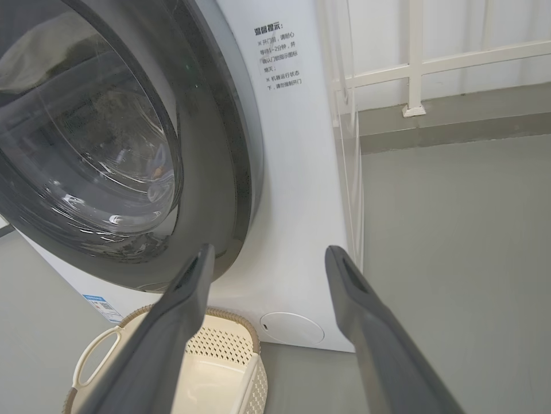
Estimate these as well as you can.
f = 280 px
Give me the range from the camera to the point at (185, 67). (in cm) Reply in plain English. Maybe 19.0 cm.
distance from camera to the point at (371, 111) in cm? Reply in plain English. About 100.4 cm from the camera.
What depth would a depth sensor at the camera report for the white railing @ (413, 65) in cm? Reply in plain English. The depth is 84.4 cm.
